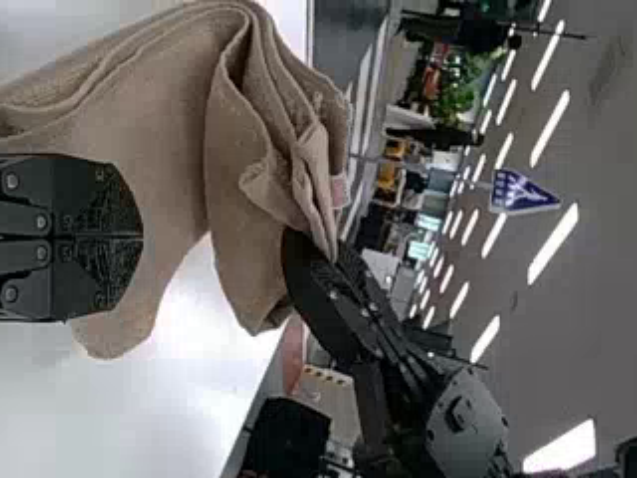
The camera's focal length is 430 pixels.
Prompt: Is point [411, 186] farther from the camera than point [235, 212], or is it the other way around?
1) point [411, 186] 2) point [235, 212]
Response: 1

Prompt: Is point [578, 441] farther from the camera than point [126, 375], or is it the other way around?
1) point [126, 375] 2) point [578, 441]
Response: 2

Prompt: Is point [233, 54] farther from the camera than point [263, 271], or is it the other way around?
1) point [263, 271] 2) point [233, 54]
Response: 1

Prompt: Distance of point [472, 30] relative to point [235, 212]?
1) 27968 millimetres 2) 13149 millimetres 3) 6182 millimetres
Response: 3

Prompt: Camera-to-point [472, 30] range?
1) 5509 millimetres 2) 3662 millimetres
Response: 1

